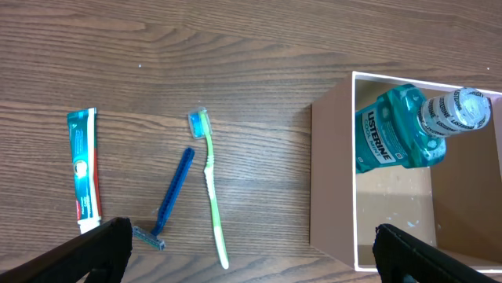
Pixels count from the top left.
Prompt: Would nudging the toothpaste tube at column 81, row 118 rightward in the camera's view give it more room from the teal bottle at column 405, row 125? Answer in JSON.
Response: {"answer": "no"}

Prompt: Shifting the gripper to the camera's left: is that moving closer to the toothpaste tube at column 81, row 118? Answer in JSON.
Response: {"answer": "yes"}

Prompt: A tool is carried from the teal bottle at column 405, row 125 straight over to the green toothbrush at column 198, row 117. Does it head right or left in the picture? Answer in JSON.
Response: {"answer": "left"}

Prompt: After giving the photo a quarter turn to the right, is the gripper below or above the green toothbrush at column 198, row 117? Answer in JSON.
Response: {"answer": "below"}

